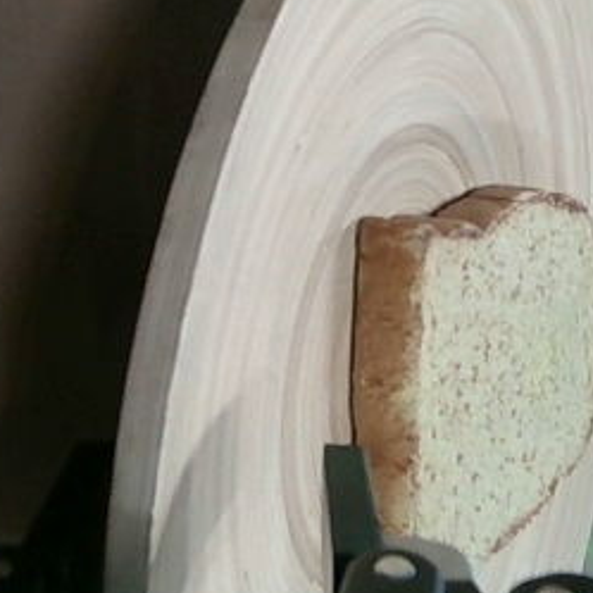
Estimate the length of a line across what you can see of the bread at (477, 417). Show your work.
Physical span ≈ 11.3 cm
Edge pixels: (477, 189), (477, 563)
Apparent span = 563 - 189 = 374 px
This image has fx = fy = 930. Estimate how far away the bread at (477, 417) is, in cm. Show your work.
Depth = focal length · physical span / apparent span = 930 · 11.3 / 374 = 28.1 cm
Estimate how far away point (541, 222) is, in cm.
29.9
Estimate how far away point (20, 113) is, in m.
0.16
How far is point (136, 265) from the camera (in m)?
0.19
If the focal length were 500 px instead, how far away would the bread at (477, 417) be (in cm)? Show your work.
Depth = focal length · physical span / apparent span = 500 · 11.3 / 374 = 15.1 cm
